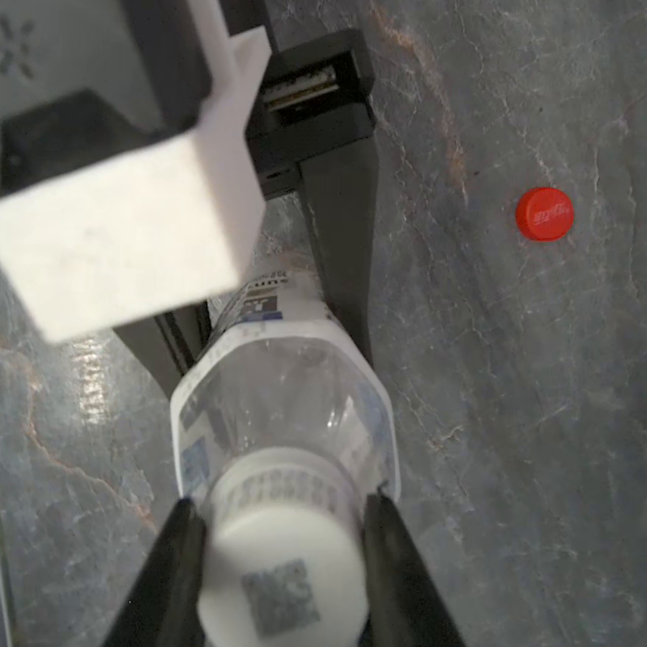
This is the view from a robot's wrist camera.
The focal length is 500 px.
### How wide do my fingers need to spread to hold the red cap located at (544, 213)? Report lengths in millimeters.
about 32 millimetres

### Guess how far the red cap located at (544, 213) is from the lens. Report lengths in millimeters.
about 283 millimetres

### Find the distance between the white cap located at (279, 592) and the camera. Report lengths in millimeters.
about 82 millimetres

